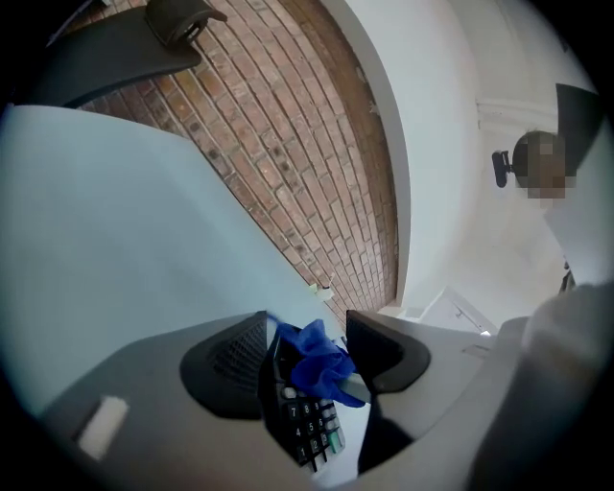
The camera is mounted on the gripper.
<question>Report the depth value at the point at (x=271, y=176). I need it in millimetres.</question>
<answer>It's 465 mm away.</answer>
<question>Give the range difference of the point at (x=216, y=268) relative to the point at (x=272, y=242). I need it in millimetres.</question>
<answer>Depth difference is -416 mm.</answer>
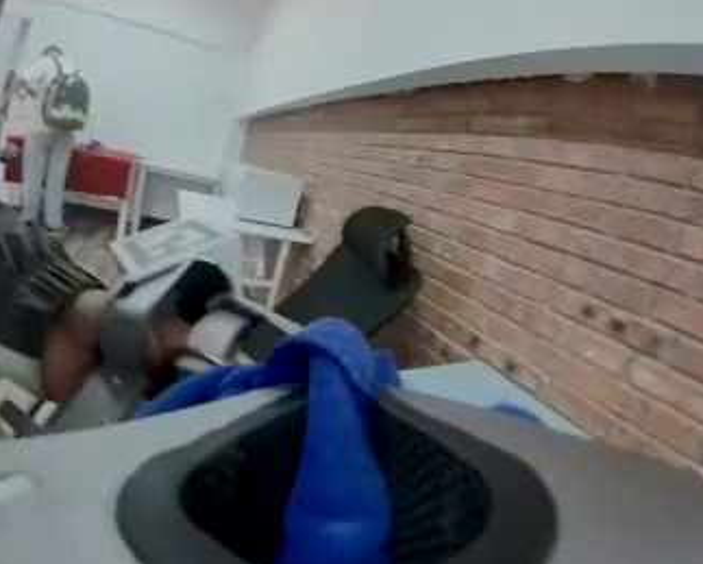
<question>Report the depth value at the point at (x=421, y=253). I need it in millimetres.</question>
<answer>It's 927 mm away.</answer>
